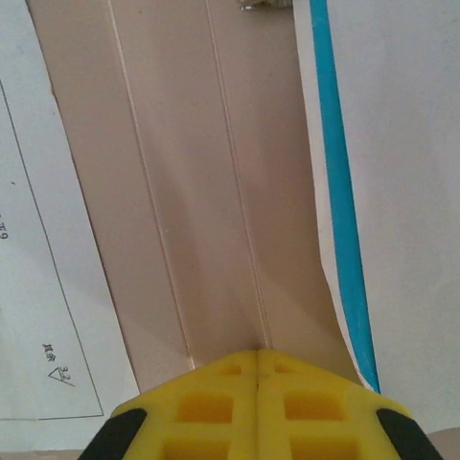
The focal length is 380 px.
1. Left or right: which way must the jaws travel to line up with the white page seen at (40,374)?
Left
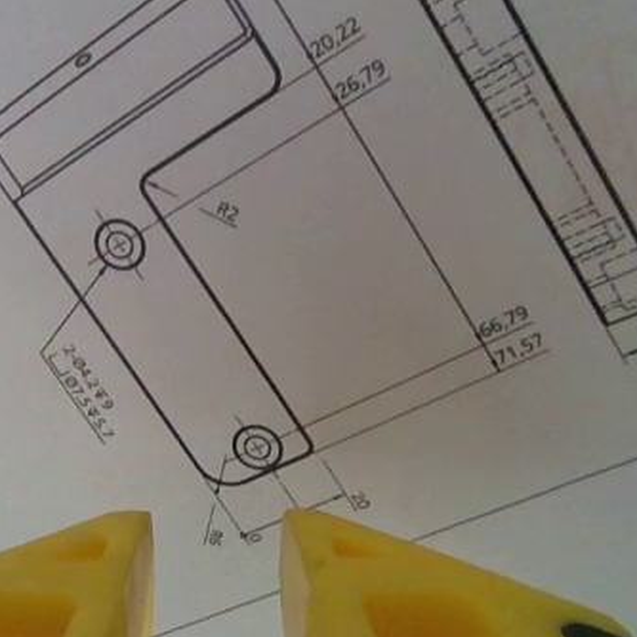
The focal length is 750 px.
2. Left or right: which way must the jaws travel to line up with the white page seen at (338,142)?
Right
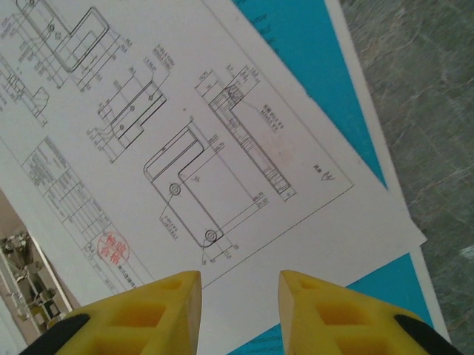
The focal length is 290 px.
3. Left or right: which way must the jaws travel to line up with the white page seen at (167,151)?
Left
